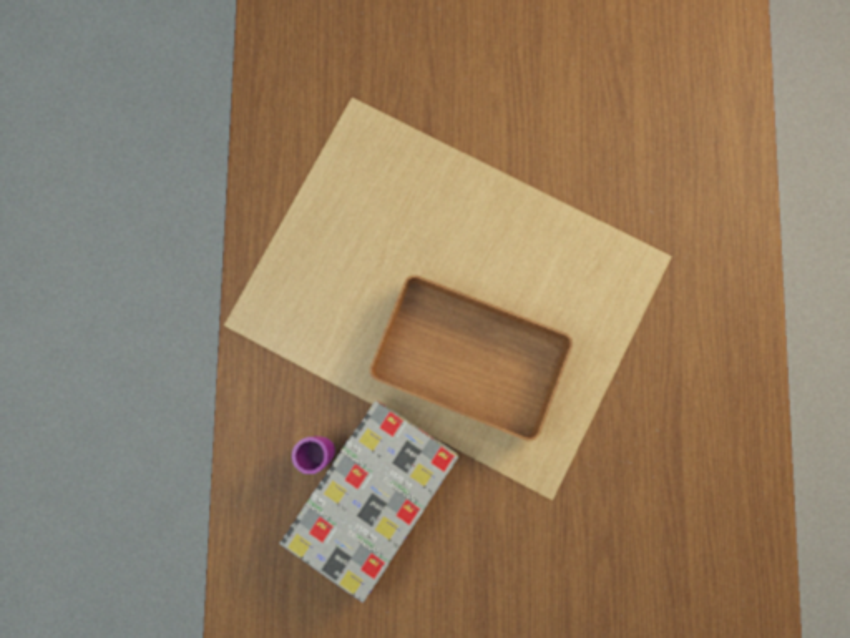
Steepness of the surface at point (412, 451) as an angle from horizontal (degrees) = 0
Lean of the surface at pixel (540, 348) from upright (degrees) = 90
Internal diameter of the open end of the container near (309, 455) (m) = 0.032
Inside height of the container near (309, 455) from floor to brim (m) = 0.062
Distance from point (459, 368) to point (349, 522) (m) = 0.213
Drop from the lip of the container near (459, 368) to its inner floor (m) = 0.039
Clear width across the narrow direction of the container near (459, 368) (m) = 0.123
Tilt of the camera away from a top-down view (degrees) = 7
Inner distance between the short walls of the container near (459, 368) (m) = 0.198
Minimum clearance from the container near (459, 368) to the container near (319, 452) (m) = 0.086
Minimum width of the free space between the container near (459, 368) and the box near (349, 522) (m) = 0.021
